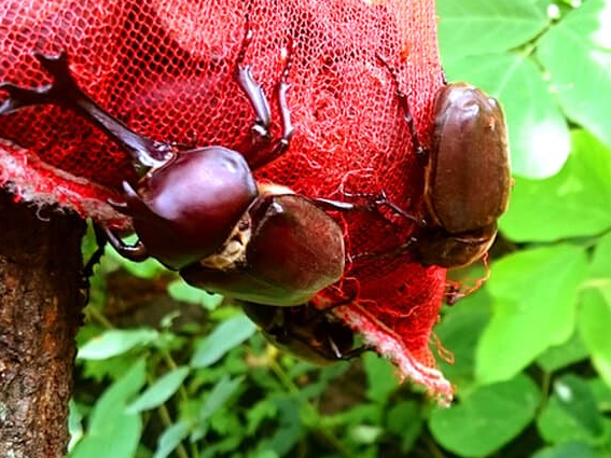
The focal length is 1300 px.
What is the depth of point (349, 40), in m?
0.252
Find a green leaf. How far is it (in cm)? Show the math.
Location: (529, 308)
Edges: (485, 382), (566, 246)
Size in pixels = √((566 - 485)² + (382 - 246)²) = 158 px
Actual size ≈ 4.5 cm
Depth = focal length · actual size / size in pixels = 1300 · 4.5 / 158 = 37.0 cm
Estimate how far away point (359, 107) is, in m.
0.249
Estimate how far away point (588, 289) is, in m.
0.377
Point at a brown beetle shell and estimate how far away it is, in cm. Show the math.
Location: (464, 178)
Edges: (454, 266), (475, 87)
Size in pixels = √((475 - 454)² + (266 - 87)²) = 180 px
Actual size ≈ 3.6 cm
Depth = focal length · actual size / size in pixels = 1300 · 3.6 / 180 = 26.0 cm
